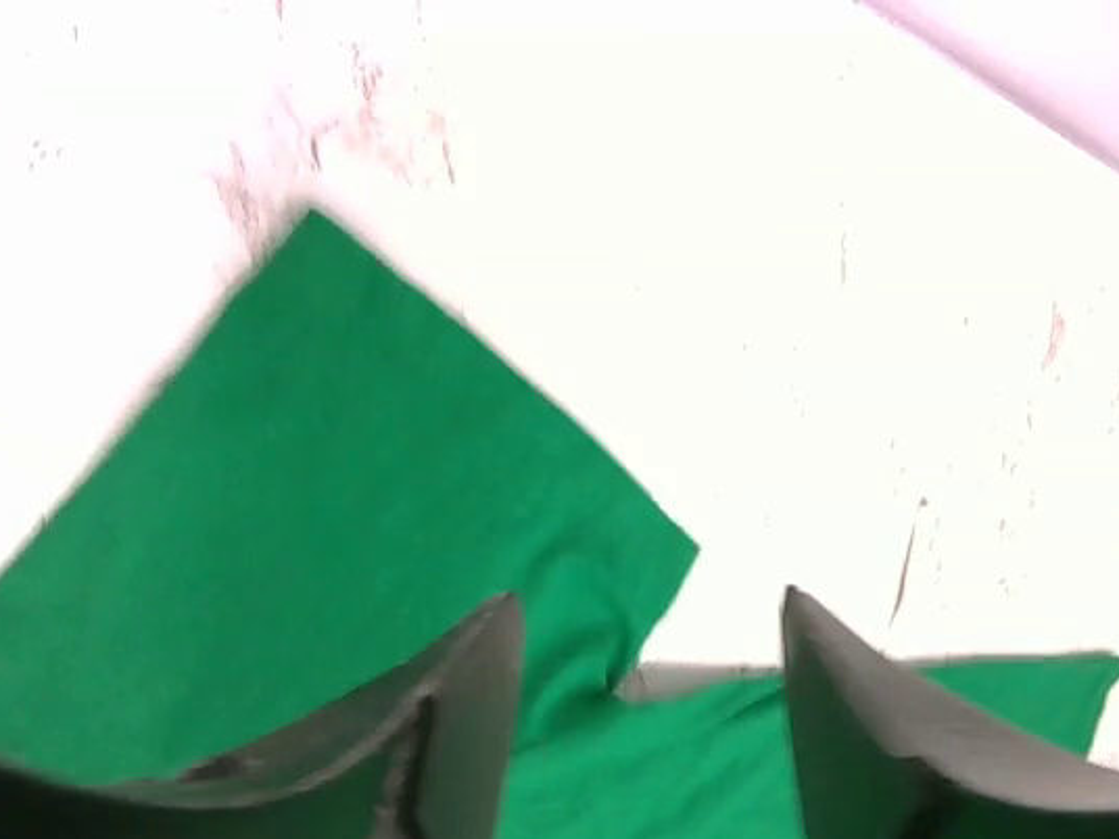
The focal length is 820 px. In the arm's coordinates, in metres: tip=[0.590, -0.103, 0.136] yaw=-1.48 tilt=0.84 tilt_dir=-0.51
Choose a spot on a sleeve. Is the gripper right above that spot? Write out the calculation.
Sleeve: pixel (353, 460)
Going straight down, the gripper lands at: (441, 495)
Offset right in the picture ≈ -0.025 m
Offset up in the picture ≈ 0.013 m
Picture right, in the arm's axes = (cos(yaw), sin(yaw)) = (cos(-1.48), sin(-1.48)) = (0.091, -0.996)
Picture up, in the arm's axes = (-sin(yaw), cos(yaw)) = (0.996, 0.091)
Move = offset right × picture right + offset up × picture up = -0.025 × (0.091, -0.996) + 0.013 × (0.996, 0.091) = (0.011, 0.026) m
Target = tip + move = (0.590, -0.103) + (0.011, 0.026) = (0.601, -0.077) m
Length of the move = √(0.011² + 0.026²) = 0.028 m
Lined up (within 0.02 m)? 0.028 ≥ 0.02, so no
